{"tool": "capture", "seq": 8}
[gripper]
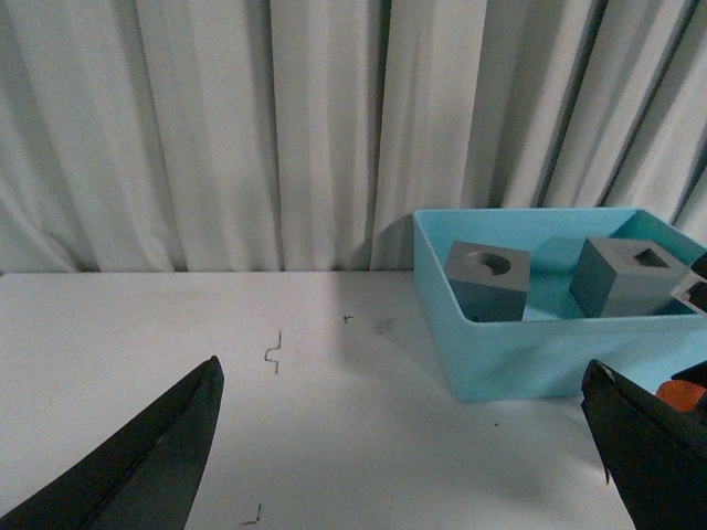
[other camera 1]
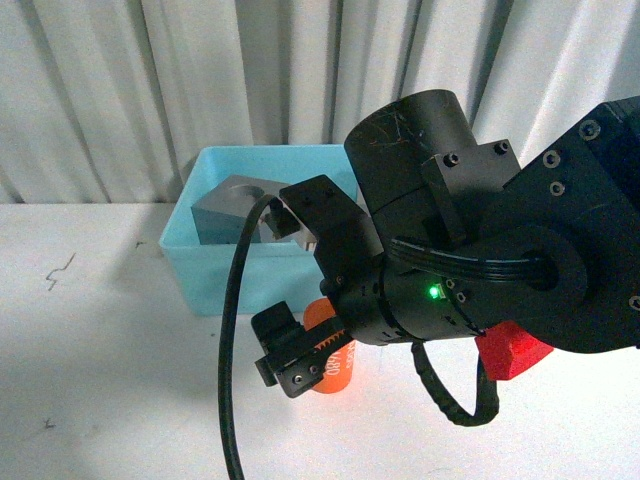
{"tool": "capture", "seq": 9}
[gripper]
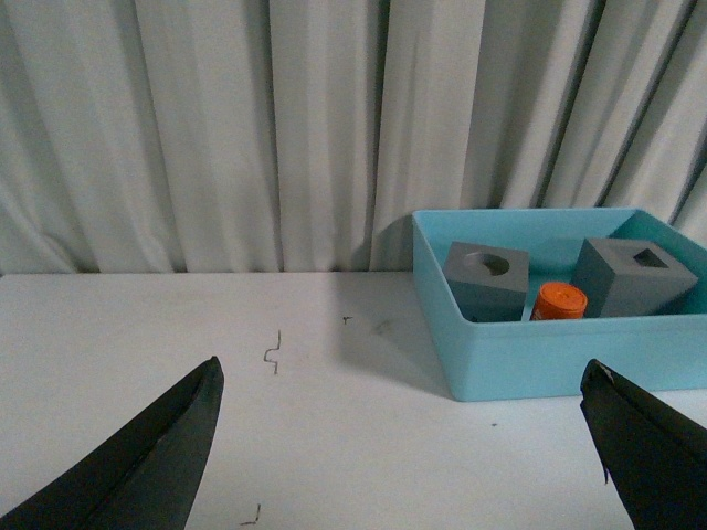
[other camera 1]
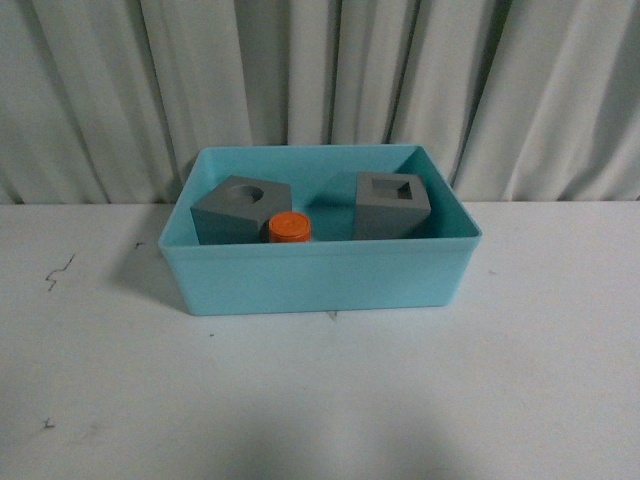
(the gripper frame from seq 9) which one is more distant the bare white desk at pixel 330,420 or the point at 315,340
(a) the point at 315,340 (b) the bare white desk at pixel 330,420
a
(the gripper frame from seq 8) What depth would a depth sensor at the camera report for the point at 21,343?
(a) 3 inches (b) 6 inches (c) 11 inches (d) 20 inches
d
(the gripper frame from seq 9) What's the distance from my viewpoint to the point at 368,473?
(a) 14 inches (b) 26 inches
a
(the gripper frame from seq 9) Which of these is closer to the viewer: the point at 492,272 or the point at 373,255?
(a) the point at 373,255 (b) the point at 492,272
b
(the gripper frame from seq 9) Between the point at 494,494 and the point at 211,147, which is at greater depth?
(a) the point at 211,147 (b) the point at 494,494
a
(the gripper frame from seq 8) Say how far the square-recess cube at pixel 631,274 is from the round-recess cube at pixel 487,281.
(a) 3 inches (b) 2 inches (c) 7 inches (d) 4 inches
c
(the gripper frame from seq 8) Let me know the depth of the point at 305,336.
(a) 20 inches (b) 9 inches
a
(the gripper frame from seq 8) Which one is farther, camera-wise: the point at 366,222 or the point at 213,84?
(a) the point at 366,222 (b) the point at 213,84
a
